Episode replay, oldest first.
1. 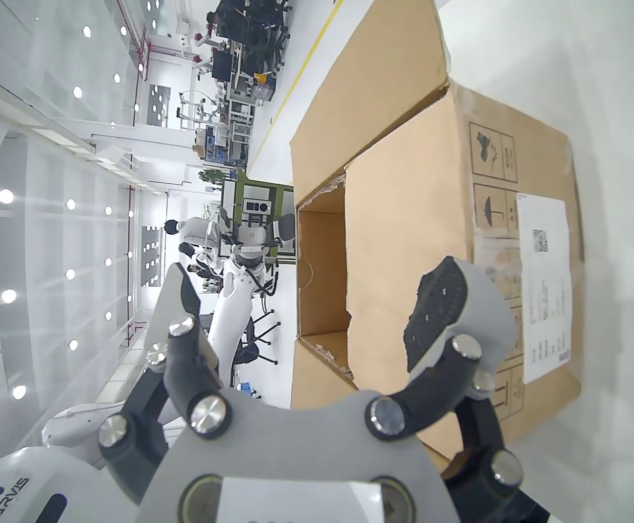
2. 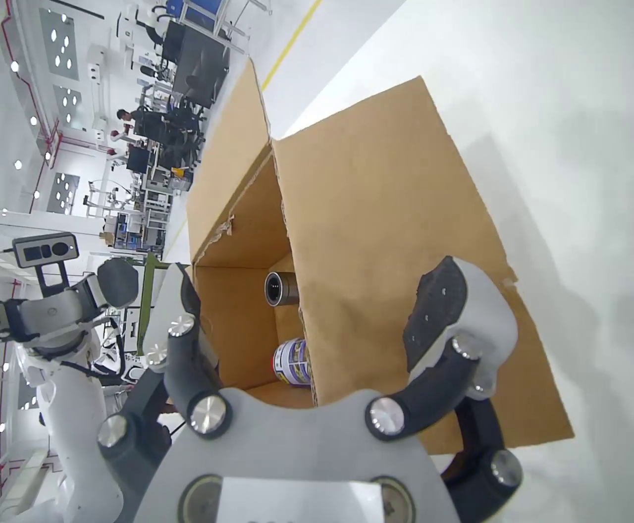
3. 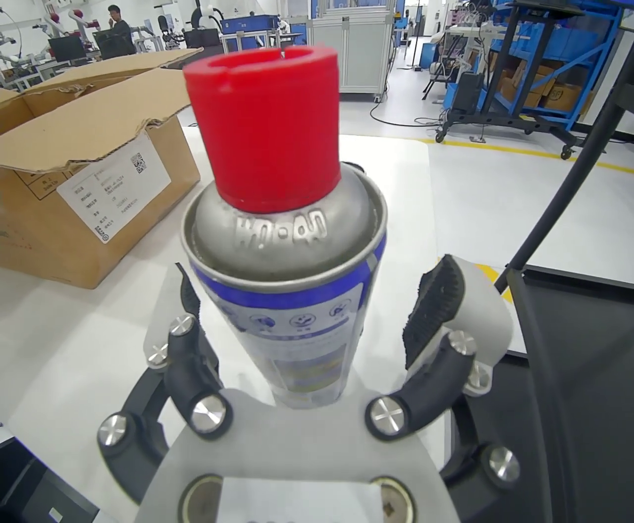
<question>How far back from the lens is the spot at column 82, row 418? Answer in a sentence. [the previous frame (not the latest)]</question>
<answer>The z-distance from the camera to the spot at column 82, row 418 is 0.30 m.</answer>
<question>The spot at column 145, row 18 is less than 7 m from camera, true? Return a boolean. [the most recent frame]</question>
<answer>True</answer>
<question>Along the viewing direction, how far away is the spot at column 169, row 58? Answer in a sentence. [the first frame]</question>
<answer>The range from the camera to the spot at column 169, row 58 is 5.33 m.</answer>
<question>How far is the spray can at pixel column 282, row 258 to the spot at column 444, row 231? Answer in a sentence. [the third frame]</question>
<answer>distance from the spray can at pixel column 282, row 258 to the spot at column 444, row 231 is roughly 1.38 m</answer>
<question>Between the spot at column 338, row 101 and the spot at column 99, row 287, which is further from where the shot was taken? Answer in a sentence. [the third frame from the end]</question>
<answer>Ranking the spot at column 99, row 287 and the spot at column 338, row 101 by depth, the farther comes out as the spot at column 99, row 287.</answer>
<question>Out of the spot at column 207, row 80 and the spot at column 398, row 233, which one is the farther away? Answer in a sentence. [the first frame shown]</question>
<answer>Of the spot at column 207, row 80 and the spot at column 398, row 233, the more remote from the camera is the spot at column 207, row 80.</answer>
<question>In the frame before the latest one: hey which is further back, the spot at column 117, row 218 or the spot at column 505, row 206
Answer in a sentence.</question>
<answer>Between the spot at column 117, row 218 and the spot at column 505, row 206, the greater distance from the camera belongs to the spot at column 117, row 218.</answer>
